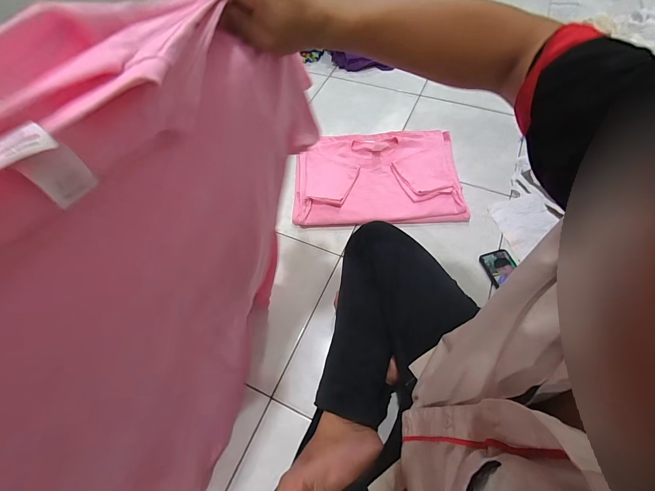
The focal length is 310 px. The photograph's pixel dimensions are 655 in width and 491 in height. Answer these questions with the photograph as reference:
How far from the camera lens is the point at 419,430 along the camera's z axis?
0.416 meters

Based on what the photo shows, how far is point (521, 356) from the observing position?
0.259 m

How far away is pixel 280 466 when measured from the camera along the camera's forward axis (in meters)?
0.616

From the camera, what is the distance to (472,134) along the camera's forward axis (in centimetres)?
114.3

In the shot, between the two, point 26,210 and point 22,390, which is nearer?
point 26,210

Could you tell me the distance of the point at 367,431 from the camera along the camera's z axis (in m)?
0.542

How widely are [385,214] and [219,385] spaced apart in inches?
24.40

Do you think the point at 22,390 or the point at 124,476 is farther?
the point at 124,476

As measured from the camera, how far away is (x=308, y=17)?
322 millimetres

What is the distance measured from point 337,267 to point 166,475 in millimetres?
561

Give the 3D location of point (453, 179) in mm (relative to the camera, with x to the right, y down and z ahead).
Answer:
(383, -199, 930)

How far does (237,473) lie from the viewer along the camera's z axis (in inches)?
25.20

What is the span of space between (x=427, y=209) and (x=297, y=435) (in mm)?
677

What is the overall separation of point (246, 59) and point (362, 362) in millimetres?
531

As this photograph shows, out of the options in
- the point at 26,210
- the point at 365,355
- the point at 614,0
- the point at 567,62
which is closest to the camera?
the point at 26,210

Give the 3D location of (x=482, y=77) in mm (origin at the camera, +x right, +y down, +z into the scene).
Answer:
(197, -213, 390)

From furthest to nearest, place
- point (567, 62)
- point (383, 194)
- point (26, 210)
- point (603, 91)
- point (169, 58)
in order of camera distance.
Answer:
1. point (383, 194)
2. point (567, 62)
3. point (603, 91)
4. point (169, 58)
5. point (26, 210)

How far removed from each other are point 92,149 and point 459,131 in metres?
1.221

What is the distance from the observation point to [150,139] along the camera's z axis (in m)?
0.248

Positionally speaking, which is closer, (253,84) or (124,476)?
(253,84)

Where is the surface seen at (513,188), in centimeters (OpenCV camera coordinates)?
(59.1, -18.2, 97.2)

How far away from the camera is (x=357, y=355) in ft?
1.990

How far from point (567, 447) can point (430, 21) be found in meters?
0.423
